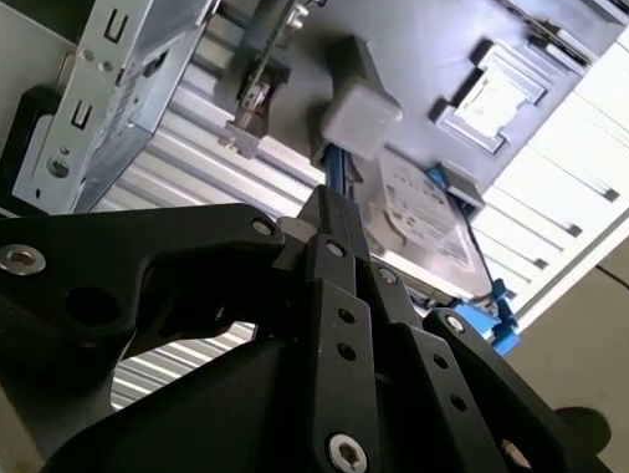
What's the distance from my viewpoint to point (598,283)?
Roughly 143.7 centimeters

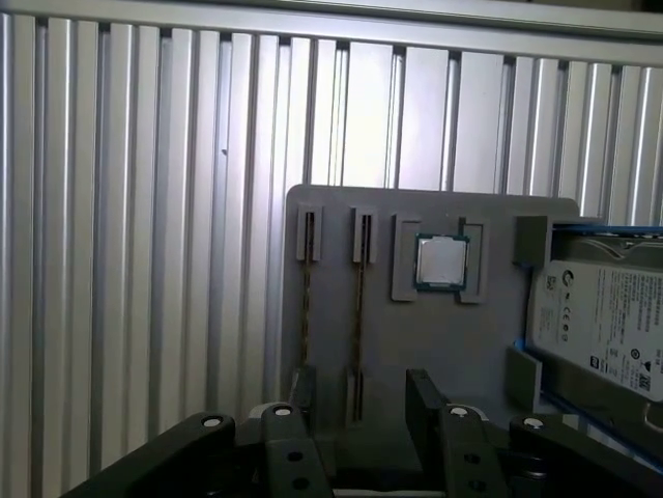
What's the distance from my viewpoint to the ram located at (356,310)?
Roughly 28.0 centimeters

